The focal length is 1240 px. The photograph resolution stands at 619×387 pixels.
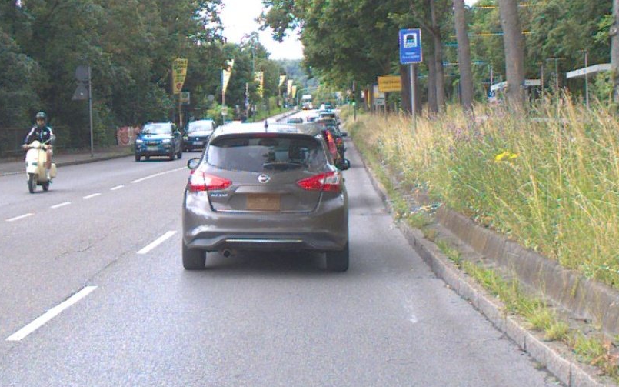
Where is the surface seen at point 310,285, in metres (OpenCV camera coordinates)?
(0.00, 0.83, 11.88)

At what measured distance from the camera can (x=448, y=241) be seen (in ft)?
45.2

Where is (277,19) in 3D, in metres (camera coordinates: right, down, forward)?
(-1.57, -8.15, 60.92)

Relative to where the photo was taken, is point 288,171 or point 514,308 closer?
point 514,308

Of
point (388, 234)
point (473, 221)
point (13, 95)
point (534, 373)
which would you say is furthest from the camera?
point (13, 95)

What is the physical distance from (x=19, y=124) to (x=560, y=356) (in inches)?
1786

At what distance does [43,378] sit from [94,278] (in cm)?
482

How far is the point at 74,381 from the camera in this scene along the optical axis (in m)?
7.48

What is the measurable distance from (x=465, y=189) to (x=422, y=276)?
198 cm

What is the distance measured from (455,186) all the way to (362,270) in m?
2.94

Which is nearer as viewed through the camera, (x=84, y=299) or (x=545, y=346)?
(x=545, y=346)

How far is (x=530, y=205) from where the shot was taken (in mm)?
11089

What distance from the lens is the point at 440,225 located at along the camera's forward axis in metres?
16.4

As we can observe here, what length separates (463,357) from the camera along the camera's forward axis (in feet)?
27.4

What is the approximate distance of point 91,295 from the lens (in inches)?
436

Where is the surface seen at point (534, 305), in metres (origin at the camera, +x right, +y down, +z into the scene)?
(1.63, 0.78, 9.32)

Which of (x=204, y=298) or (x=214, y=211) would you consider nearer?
(x=204, y=298)

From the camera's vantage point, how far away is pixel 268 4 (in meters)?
62.4

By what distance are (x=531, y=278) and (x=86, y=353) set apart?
412 cm

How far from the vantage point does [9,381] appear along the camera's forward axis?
7377mm

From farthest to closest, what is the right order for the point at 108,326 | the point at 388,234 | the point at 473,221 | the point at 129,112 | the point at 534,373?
the point at 129,112, the point at 388,234, the point at 473,221, the point at 108,326, the point at 534,373

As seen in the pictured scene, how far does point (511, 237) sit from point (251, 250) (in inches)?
102

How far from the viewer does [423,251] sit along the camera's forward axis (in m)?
15.0
